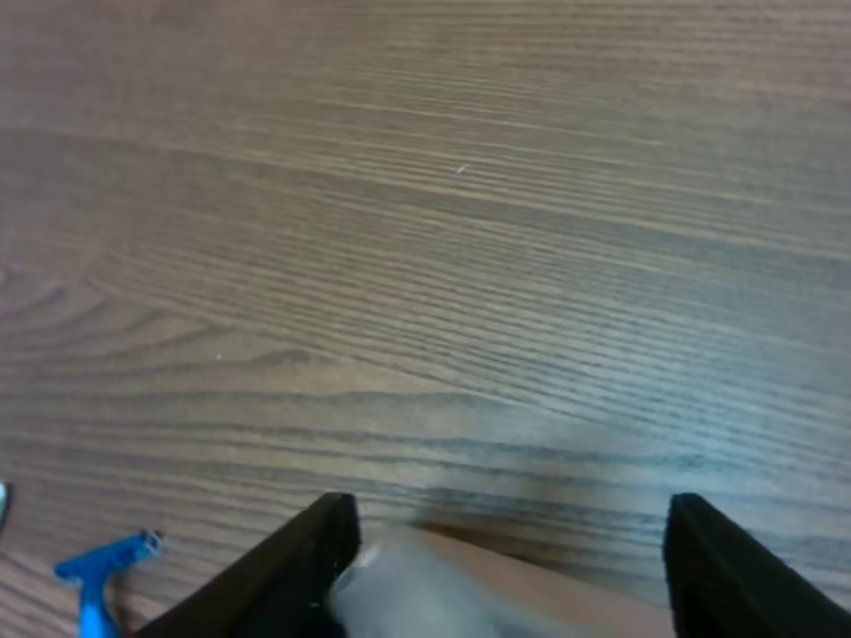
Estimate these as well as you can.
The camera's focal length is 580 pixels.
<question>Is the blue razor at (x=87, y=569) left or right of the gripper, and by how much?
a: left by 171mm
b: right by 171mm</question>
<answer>a</answer>
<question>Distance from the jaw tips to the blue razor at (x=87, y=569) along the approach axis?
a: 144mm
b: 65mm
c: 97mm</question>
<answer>c</answer>
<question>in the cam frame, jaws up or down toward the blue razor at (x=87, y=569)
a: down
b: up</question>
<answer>a</answer>
